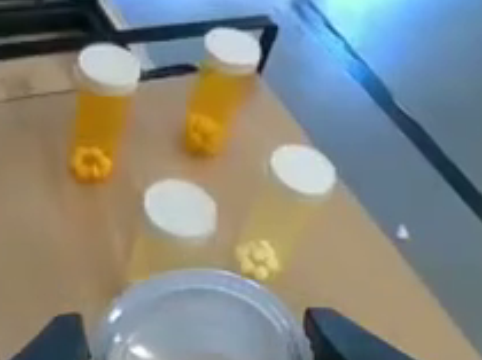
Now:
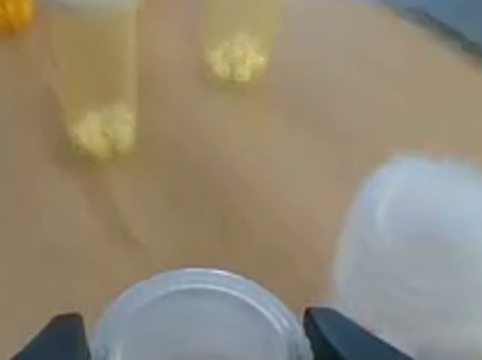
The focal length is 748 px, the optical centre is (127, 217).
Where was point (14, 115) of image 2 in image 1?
[81, 264]
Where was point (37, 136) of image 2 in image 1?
[96, 288]
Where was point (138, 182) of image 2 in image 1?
hidden
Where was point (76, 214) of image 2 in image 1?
out of view
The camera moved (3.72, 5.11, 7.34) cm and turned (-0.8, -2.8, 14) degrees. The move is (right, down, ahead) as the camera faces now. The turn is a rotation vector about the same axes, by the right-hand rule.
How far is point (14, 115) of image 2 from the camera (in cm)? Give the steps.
Match in image 1: (81, 264)
Lens distortion: small
Without the rotation = (81, 264) rotated by (0.8, 2.8, -14) degrees = (129, 259)
Shift in y = 259 − 115 = 144 px
Pixels from centre = 259 − 217 = 42 px
Depth = (focal length × move down − pixels from centre × move ahead) / shift = (748 × 5.11 − 42 × 7.34) / 144 = (3822.28 − 308.28) / 144 = 3514 / 144 = 24.4 cm
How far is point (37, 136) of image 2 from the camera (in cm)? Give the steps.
Match in image 1: (96, 288)
Lens distortion: small
Without the rotation = (96, 288) rotated by (0.8, 2.8, -14) degrees = (149, 278)
Shift in y = 278 − 136 = 142 px
Pixels from centre = 278 − 217 = 61 px
Depth = (focal length × move down − pixels from centre × move ahead) / shift = (748 × 5.11 − 61 × 7.34) / 142 = (3822.28 − 447.74) / 142 = 3374.54 / 142 = 23.8 cm
